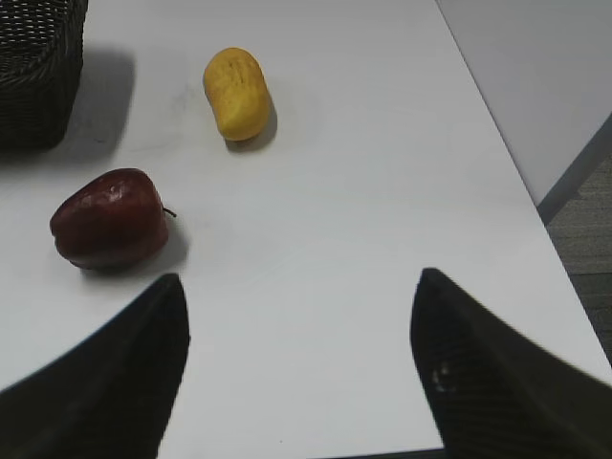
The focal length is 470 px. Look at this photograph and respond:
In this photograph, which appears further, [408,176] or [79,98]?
[79,98]

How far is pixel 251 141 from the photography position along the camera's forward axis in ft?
1.540

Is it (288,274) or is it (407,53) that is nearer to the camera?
(288,274)

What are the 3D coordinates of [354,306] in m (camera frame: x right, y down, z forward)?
(0.035, 0.072, 0.358)

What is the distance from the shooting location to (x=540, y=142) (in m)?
0.422

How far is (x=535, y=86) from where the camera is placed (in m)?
0.428

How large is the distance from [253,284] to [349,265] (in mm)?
78

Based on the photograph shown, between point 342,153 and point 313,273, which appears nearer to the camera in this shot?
point 313,273

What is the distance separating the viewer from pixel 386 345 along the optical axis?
34.0cm

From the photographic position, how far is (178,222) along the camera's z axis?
0.408 meters

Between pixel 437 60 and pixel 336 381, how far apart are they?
1.302 ft

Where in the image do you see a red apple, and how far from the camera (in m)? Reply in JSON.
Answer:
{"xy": [108, 218], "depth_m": 0.336}

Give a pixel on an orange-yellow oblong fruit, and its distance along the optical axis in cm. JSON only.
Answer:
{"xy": [236, 93], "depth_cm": 44.3}

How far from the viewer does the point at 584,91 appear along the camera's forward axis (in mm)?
368

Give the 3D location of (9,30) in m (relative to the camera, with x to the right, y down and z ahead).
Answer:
(-0.326, -0.198, 0.514)

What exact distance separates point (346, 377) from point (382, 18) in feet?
1.525

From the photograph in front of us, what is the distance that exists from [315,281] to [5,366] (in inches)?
9.00

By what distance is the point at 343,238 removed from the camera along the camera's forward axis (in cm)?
39.6

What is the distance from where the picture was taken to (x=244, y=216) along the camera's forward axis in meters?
0.411

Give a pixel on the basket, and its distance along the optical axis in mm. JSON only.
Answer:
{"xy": [38, 67], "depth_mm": 373}
